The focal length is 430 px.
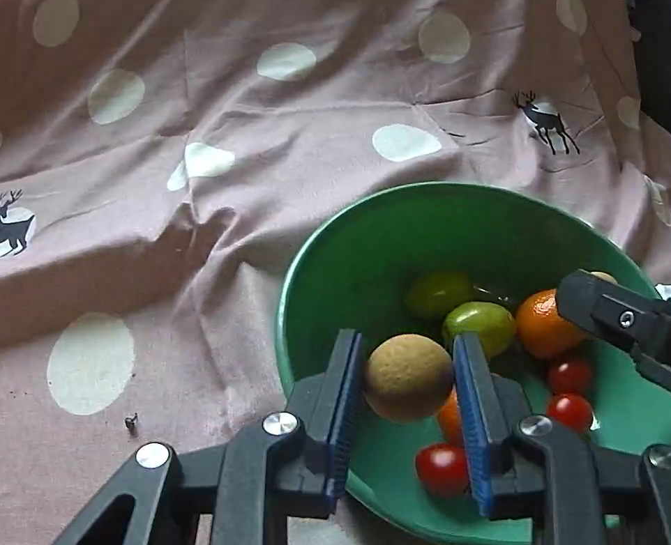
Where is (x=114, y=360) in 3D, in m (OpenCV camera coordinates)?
(-0.140, 0.056, 0.238)

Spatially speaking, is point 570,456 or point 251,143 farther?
point 251,143

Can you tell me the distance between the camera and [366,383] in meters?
0.117

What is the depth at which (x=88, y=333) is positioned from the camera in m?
0.247

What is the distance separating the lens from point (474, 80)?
45.3cm

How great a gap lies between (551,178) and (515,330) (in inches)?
8.98

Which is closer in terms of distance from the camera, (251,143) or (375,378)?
(375,378)

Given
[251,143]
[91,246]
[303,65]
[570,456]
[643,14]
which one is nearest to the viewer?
[570,456]

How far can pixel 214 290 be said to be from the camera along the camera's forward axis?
0.242m

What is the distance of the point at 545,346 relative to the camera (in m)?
0.227

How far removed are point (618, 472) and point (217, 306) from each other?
0.706 feet

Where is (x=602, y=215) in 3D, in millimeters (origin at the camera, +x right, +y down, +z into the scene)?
(262, -54, 360)

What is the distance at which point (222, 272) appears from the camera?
246 mm

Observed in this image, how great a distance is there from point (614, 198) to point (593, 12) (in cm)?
28.6

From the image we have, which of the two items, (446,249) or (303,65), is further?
(303,65)

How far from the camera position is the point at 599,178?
0.408 m

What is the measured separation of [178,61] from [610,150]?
20.68 inches

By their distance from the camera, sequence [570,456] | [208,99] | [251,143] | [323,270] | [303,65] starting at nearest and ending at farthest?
[570,456] < [323,270] < [251,143] < [208,99] < [303,65]

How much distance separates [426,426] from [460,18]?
474mm

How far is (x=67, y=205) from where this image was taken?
0.315 meters

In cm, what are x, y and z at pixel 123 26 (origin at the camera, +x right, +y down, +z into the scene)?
(-26.5, -27.5, 39.9)

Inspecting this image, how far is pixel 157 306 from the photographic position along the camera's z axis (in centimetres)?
26.2

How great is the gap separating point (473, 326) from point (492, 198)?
0.255ft
